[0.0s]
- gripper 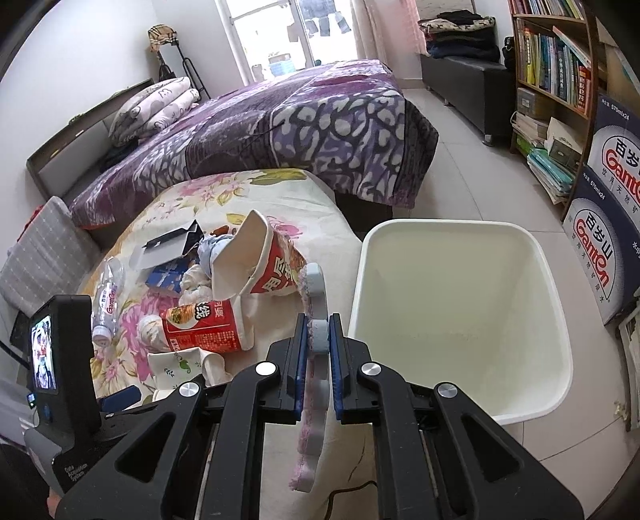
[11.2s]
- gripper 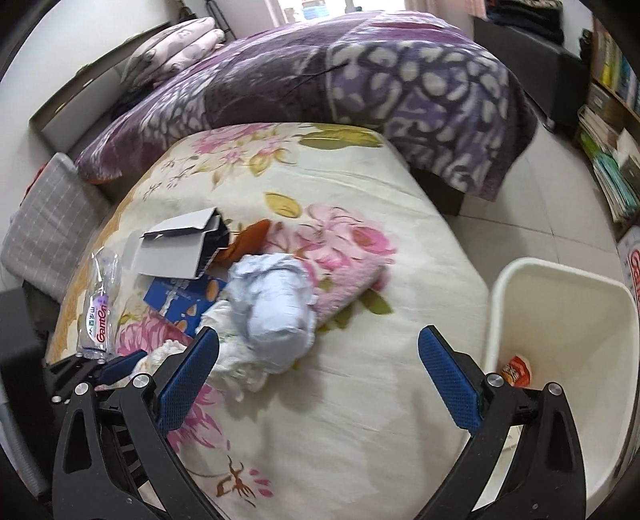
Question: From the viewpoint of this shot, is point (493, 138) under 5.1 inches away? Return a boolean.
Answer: False

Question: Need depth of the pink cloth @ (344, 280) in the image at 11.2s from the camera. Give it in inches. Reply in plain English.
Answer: The pink cloth @ (344, 280) in the image at 11.2s lies at roughly 6.7 inches from the camera.

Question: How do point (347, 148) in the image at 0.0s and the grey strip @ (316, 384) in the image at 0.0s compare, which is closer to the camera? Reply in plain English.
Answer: Looking at point (347, 148) in the image at 0.0s and the grey strip @ (316, 384) in the image at 0.0s, the camera sits closer to the grey strip @ (316, 384) in the image at 0.0s.

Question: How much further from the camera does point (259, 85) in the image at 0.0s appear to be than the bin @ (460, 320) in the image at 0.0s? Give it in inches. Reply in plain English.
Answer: Behind the bin @ (460, 320) in the image at 0.0s, at a greater camera distance, sits point (259, 85) in the image at 0.0s, by 34.2 inches.

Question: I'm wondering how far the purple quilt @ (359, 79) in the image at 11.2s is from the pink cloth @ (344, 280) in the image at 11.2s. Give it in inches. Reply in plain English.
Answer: As the crow flies, the pink cloth @ (344, 280) in the image at 11.2s to the purple quilt @ (359, 79) in the image at 11.2s is 11.6 inches.

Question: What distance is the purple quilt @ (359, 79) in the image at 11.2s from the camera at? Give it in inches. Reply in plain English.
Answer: In camera coordinates, the purple quilt @ (359, 79) in the image at 11.2s has a depth of 11.0 inches.

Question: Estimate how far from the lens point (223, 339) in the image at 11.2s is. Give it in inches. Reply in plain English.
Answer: From the lens, point (223, 339) in the image at 11.2s is about 5.5 inches away.

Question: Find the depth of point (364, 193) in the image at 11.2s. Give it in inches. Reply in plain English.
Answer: The camera sees point (364, 193) in the image at 11.2s at a depth of 9.2 inches.

